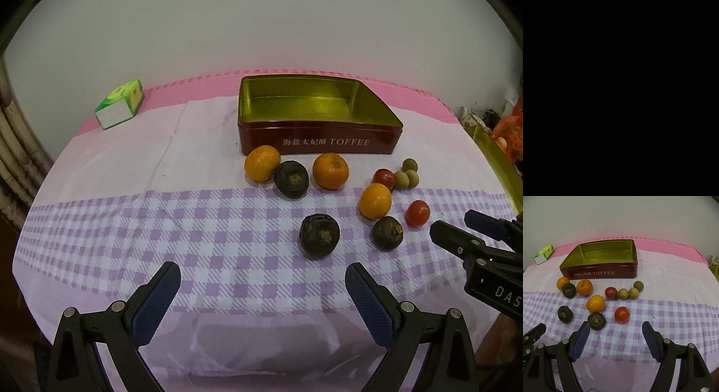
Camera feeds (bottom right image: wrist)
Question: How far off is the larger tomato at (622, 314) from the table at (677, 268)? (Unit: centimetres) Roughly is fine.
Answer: 26 centimetres

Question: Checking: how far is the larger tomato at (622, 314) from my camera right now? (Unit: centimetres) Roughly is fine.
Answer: 16 centimetres

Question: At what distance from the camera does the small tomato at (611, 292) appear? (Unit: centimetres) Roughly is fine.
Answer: 20 centimetres

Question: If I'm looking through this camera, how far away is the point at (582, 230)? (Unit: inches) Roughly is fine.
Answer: 17 inches

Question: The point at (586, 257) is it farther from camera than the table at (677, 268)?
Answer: yes

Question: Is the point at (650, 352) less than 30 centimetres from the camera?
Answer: yes

